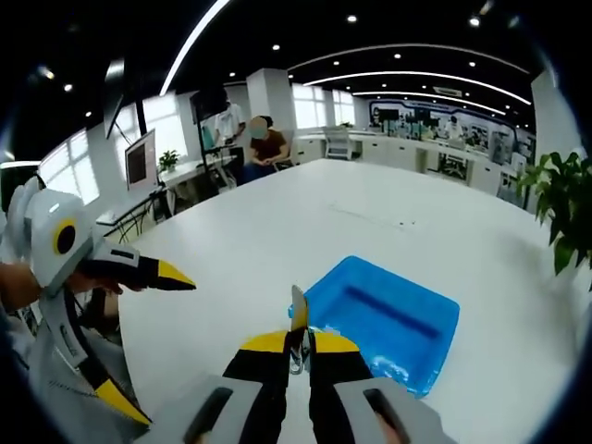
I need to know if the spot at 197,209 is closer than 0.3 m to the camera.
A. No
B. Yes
A.
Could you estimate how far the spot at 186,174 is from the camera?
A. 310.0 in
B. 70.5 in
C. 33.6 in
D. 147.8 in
B.
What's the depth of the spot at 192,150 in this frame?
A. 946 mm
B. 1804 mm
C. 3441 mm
C.
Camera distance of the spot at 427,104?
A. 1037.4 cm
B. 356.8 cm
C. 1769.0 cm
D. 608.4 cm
B.
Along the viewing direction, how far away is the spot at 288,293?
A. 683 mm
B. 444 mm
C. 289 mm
C.
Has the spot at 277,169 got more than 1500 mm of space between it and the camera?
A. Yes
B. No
A.
